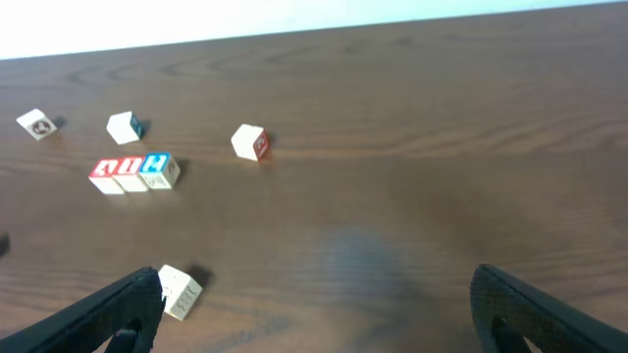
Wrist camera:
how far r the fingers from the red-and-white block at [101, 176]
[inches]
14.2
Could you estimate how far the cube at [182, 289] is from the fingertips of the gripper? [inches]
8.1
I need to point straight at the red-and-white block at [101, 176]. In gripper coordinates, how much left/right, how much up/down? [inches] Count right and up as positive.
-9.5, -3.2
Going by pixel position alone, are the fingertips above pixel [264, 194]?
no
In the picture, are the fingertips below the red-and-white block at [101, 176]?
yes
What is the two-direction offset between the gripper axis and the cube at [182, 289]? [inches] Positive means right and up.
-4.2, -4.9
